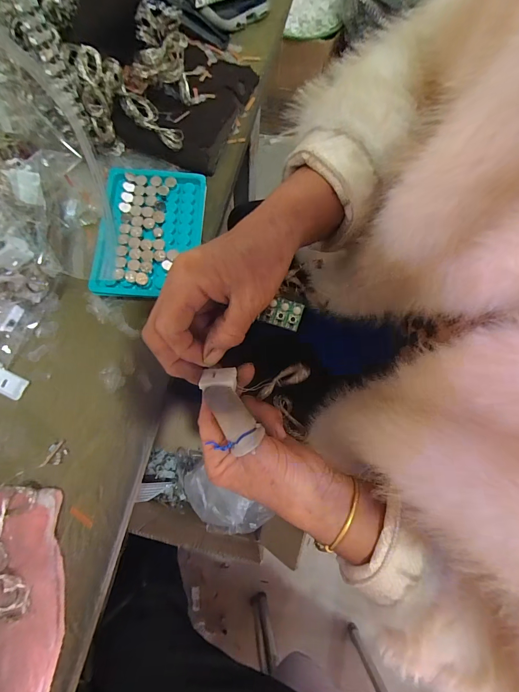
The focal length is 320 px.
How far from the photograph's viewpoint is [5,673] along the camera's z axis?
0.213m

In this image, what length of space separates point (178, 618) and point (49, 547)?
0.358m

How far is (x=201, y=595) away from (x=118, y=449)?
819 mm

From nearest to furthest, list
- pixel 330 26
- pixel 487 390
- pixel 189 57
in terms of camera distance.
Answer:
pixel 487 390 < pixel 189 57 < pixel 330 26

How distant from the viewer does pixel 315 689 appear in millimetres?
458

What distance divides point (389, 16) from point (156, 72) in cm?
101.6

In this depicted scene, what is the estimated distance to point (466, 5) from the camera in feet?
0.707

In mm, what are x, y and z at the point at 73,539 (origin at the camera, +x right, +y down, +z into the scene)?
(-151, 157, 252)

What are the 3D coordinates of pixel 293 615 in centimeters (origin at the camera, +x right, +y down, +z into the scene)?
(9.3, 73.5, 83.9)

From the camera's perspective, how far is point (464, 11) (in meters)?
0.216

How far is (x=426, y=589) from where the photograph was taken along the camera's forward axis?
21.3 cm

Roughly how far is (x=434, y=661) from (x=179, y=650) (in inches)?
15.06

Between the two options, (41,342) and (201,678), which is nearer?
(41,342)

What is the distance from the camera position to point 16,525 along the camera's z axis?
239mm

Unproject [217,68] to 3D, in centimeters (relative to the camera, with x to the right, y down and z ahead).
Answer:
(-5.1, -32.9, 39.5)

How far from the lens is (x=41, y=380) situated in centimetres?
28.6

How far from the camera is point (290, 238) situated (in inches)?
8.93

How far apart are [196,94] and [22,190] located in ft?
0.728

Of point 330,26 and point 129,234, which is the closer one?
point 129,234

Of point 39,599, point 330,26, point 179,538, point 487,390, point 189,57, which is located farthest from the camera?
point 330,26

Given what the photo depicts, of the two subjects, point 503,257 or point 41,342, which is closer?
point 503,257

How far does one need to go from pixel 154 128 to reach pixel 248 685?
66.6cm

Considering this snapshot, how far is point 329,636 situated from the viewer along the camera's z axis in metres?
0.807
